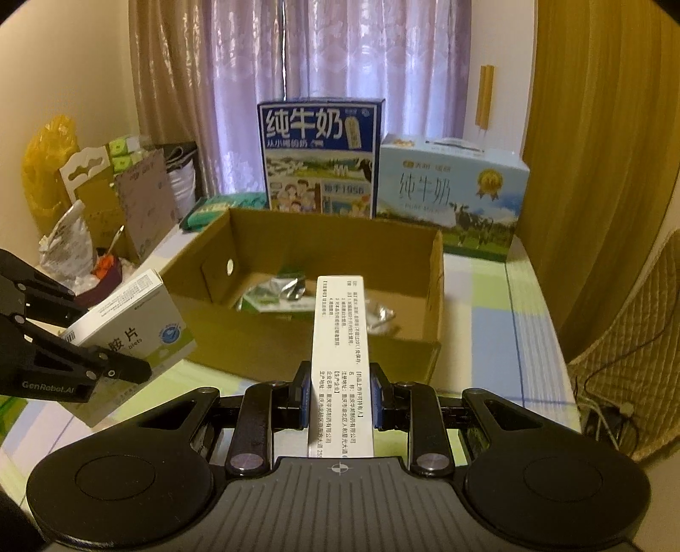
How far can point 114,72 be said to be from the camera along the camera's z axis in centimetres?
120.9

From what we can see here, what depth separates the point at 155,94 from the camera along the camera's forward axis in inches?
54.72

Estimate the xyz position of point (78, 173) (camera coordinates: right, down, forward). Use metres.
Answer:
(-1.236, -0.571, 1.046)

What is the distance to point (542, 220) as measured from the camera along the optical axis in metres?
0.639

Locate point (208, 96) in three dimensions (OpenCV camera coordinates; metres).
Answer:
(-0.682, -1.023, 1.316)

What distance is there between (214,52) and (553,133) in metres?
1.546

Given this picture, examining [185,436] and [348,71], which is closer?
[185,436]

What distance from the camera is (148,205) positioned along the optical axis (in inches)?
46.55

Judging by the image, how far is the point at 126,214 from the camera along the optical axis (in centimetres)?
103.2

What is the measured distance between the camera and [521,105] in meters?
0.529

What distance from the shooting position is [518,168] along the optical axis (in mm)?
461

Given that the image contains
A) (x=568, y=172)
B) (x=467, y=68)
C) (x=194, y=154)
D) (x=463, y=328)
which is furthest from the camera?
(x=194, y=154)

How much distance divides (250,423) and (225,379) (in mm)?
355

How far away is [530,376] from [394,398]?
15.15 inches

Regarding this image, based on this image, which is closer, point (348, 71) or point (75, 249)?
point (75, 249)

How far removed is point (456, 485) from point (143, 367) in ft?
0.720

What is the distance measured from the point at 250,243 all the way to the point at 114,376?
37.9 centimetres

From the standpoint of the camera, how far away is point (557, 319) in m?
0.801

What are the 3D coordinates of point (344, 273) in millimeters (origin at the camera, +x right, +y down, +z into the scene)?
(8, -33, 514)

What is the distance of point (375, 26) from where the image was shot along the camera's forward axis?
1.019 metres

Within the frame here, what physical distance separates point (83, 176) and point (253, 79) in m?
0.958

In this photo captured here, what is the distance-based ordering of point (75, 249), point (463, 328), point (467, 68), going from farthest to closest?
point (467, 68) > point (75, 249) > point (463, 328)

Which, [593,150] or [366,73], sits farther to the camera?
[366,73]
